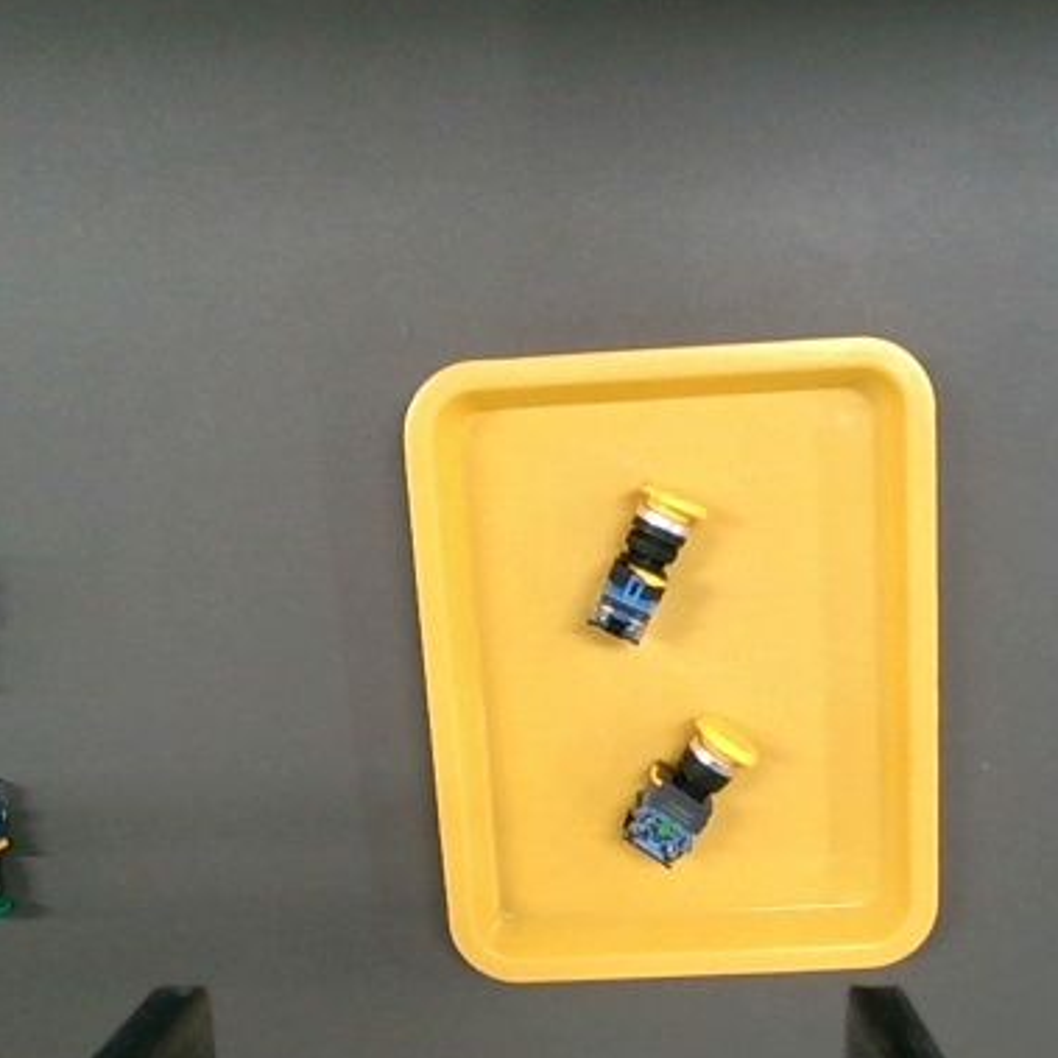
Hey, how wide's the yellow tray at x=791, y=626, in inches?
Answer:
10.4 inches.
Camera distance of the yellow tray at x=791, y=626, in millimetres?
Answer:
580 millimetres.
